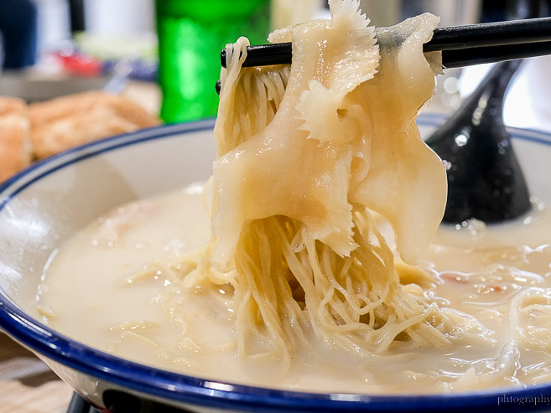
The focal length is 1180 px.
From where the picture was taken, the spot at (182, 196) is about 50.1 cm away.
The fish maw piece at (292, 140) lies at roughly 38.8 cm from the camera.
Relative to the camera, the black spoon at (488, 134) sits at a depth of 48.7 cm.
